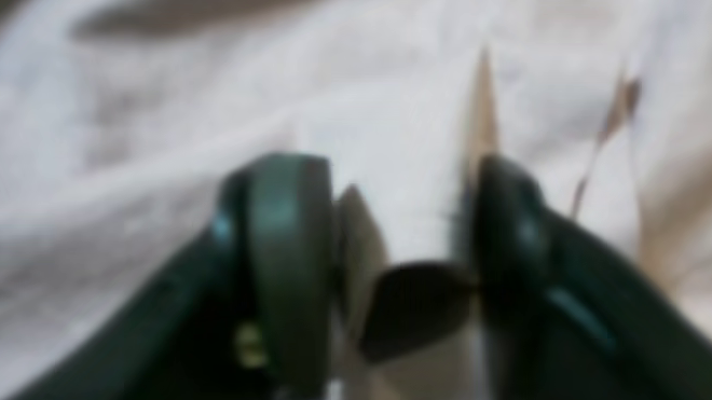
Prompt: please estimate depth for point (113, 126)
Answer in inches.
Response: 5.5

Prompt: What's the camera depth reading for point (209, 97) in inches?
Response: 5.5

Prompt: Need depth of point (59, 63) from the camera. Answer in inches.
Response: 5.5

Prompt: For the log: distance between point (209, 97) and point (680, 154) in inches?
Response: 4.0

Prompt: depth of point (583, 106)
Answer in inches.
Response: 4.8

